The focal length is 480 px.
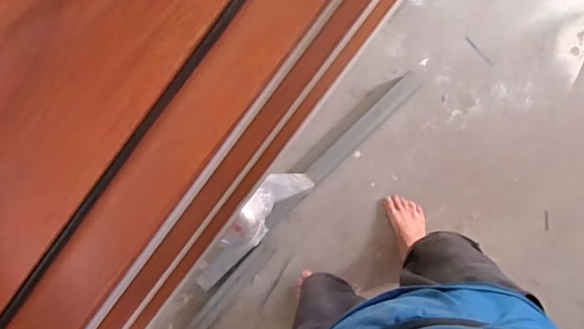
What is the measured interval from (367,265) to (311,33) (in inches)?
42.13

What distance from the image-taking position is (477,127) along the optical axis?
126.0 cm

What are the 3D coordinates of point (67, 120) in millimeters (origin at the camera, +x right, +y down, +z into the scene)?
(-133, -26, 286)

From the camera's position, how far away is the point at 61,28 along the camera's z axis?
28.7 cm

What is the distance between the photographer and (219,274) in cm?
132.1

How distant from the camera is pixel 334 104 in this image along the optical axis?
128.7 centimetres

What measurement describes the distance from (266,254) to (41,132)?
1079 millimetres

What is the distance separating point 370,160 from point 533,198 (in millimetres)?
426

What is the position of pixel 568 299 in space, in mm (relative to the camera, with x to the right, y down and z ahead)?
(695, 339, 1217)

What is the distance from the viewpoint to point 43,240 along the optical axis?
28.8 centimetres

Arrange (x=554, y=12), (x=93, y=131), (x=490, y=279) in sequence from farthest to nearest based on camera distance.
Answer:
(x=554, y=12)
(x=490, y=279)
(x=93, y=131)

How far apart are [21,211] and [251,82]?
6.29 inches

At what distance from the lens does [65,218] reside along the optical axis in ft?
0.947

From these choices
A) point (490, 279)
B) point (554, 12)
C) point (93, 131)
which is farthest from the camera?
point (554, 12)

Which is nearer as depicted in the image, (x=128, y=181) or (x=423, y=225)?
(x=128, y=181)

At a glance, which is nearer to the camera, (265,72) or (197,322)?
(265,72)

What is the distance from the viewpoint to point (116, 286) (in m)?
0.302

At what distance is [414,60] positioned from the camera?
4.127 feet

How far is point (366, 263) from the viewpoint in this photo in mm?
1293

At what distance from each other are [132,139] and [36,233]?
0.081 meters

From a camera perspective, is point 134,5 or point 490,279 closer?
point 134,5

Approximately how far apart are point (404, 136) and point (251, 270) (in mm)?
552

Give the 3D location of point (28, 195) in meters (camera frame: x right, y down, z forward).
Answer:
(-0.159, 0.019, 0.293)
